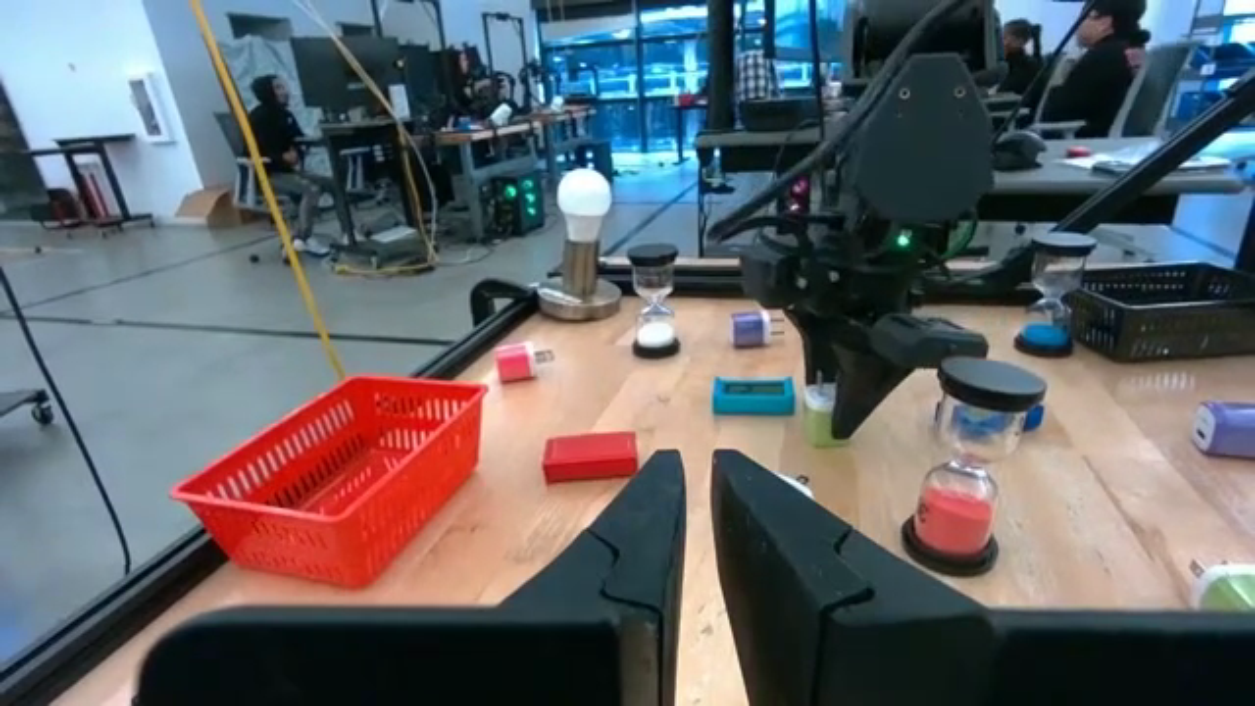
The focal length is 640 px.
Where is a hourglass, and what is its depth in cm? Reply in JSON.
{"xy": [1061, 248], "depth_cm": 50.8}
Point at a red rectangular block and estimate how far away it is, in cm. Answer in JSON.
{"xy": [591, 457], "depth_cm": 40.7}
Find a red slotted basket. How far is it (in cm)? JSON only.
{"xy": [320, 497], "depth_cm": 40.6}
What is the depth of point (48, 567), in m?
1.593
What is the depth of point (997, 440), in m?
0.294
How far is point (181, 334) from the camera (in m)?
3.096
